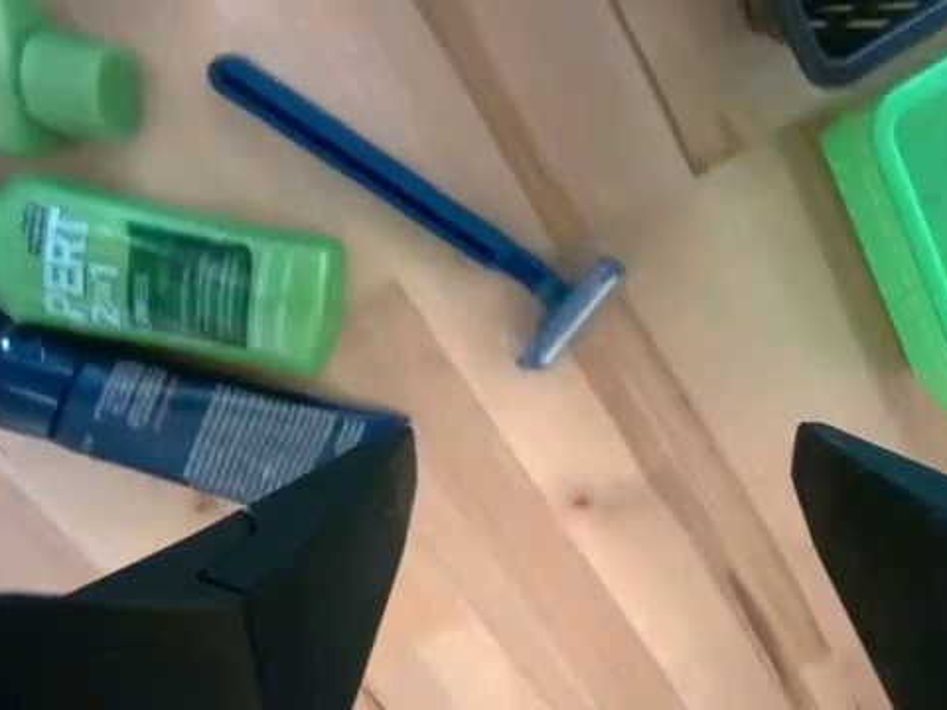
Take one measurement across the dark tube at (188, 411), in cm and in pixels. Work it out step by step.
True size ≈ 3.0 cm
Opposite edges: (173, 479), (198, 373)
Apparent size = √((198 - 173)² + (479 - 373)²) = 109 px
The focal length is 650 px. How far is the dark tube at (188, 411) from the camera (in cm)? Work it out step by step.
Distance = focal length × true size / apparent size = 650 × 3.0 / 109 = 17.9 cm
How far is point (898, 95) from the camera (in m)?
0.126
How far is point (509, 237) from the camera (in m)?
0.184
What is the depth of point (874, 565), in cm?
8.5
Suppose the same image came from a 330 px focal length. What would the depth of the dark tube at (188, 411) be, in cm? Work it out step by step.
Distance = focal length × true size / apparent size = 330 × 3.0 / 109 = 9.1 cm
